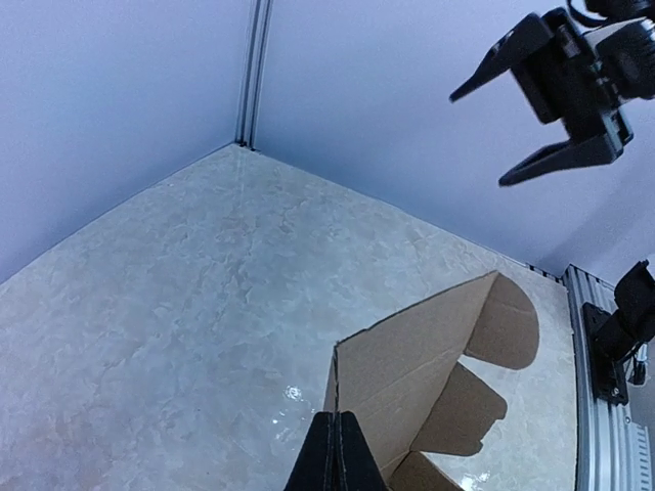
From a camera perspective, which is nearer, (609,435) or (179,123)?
(609,435)

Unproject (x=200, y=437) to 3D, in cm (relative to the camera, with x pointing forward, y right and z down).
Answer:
(26.9, -11.1, 16.5)

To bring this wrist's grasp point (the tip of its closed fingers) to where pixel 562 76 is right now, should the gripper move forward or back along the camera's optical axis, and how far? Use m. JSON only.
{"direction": "forward", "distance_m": 0.101}

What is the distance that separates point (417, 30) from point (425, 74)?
3.09 inches

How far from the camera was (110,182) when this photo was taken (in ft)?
1.551

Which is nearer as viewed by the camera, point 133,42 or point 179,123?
point 133,42

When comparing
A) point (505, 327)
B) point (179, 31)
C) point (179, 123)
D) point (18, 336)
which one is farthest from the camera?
point (179, 123)

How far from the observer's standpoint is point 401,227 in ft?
1.912

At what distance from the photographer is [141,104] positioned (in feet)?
1.525

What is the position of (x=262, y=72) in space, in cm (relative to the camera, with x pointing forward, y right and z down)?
(67.0, -13.4, -35.4)

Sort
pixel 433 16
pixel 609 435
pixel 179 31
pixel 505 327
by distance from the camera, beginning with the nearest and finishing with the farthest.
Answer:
pixel 505 327, pixel 609 435, pixel 179 31, pixel 433 16

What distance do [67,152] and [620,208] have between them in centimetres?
89.4

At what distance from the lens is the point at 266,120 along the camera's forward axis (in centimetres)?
72.8

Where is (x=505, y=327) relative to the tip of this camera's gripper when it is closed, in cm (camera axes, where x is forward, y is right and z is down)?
(7.8, 9.2, -0.8)

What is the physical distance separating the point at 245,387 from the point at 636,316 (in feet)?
1.619

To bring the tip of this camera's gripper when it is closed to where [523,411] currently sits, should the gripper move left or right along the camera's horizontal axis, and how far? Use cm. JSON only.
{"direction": "right", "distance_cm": 22.2}

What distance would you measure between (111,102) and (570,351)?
74.0cm

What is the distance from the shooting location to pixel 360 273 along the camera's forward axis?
476 mm

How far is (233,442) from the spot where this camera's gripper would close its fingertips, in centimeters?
23.0

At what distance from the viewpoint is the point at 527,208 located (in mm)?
595

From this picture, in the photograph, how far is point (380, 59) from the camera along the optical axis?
571 mm

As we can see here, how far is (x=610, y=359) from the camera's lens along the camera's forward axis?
40.3 cm

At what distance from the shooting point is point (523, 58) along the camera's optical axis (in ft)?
0.655

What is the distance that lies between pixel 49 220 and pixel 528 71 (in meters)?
0.563

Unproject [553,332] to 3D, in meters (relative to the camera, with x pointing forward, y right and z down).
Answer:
(0.453, 0.331, 0.128)

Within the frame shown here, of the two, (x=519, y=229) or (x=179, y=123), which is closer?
(x=179, y=123)

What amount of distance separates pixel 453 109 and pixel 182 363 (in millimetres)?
554
